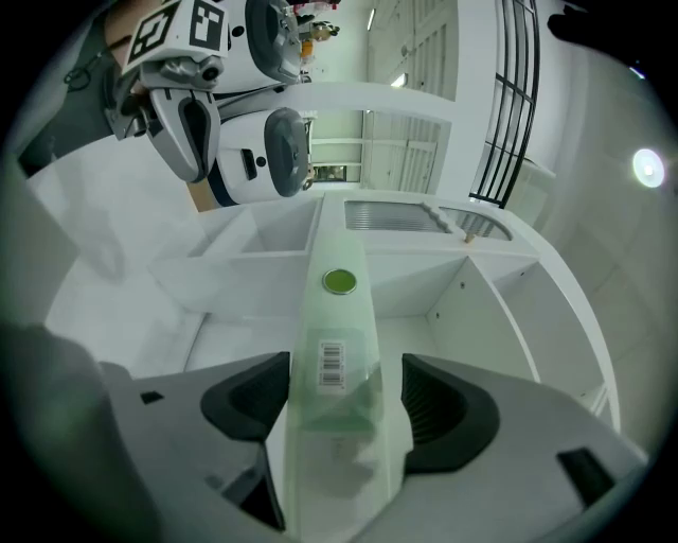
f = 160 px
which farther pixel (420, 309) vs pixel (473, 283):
pixel (420, 309)
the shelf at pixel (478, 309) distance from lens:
25cm
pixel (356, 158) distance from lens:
465cm
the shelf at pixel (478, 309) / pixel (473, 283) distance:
5cm
